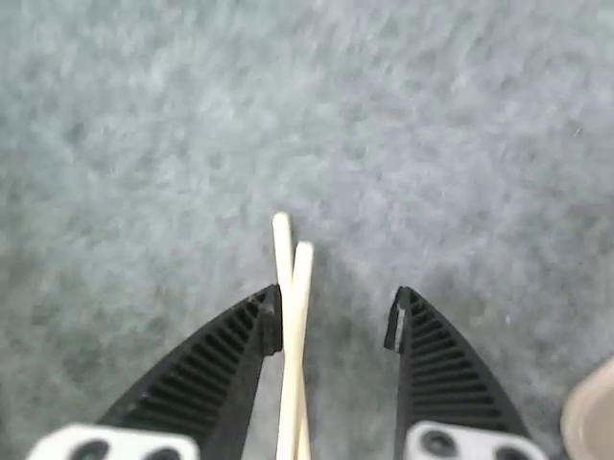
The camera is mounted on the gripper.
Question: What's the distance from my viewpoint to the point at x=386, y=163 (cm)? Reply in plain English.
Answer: The image puts the point at x=386, y=163 at a depth of 16.5 centimeters.

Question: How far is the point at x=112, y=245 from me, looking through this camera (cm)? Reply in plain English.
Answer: In camera coordinates, the point at x=112, y=245 has a depth of 16.4 centimeters.

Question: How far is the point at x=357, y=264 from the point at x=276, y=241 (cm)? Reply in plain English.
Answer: The straight-line distance between the point at x=357, y=264 and the point at x=276, y=241 is 3.1 centimeters.

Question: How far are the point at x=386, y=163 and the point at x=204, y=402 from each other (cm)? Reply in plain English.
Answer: The point at x=204, y=402 lies at a distance from the point at x=386, y=163 of about 11.0 centimeters.

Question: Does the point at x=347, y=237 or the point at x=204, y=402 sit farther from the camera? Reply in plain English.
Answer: Of the point at x=347, y=237 and the point at x=204, y=402, the more distant from the viewpoint is the point at x=347, y=237.

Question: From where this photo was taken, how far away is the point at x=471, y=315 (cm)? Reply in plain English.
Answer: The z-distance from the camera to the point at x=471, y=315 is 16.0 centimeters.

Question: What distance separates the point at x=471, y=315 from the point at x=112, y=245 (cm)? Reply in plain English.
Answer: The distance from the point at x=471, y=315 to the point at x=112, y=245 is 13.5 centimeters.

